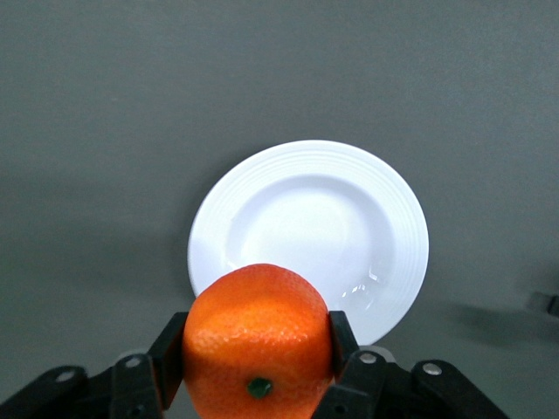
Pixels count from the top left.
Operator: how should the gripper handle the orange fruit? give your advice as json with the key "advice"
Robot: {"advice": "hold it firmly enough not to drop it, but don't squeeze so hard that it bruises"}
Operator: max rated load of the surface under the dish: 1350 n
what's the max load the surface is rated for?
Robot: 1350 n
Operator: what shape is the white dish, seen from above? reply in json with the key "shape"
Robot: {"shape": "round"}
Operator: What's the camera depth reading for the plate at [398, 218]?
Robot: 299 mm
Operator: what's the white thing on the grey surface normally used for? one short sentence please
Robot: it's normally used for serving food.
